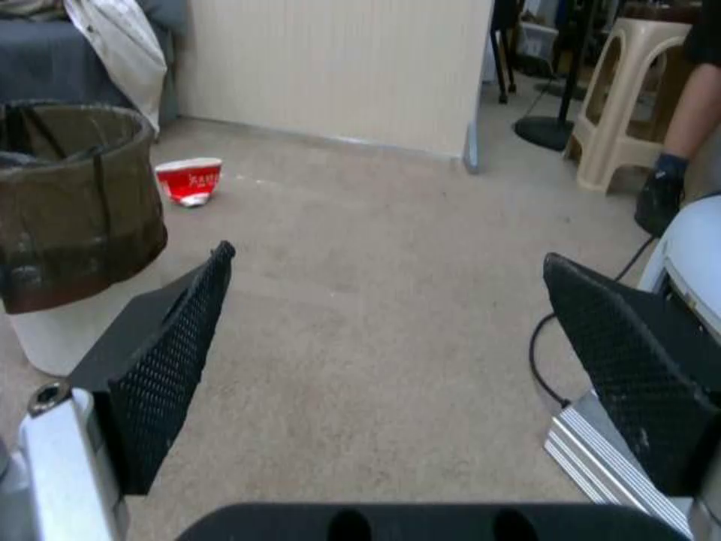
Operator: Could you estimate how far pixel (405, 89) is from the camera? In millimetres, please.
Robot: 1346 mm
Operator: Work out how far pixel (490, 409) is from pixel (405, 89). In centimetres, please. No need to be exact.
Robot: 104 cm
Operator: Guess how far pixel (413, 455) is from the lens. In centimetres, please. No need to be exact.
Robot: 47 cm
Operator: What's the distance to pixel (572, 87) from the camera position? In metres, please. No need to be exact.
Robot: 1.69 m
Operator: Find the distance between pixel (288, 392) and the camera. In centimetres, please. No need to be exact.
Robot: 54 cm
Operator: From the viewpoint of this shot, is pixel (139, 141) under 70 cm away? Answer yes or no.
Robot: yes
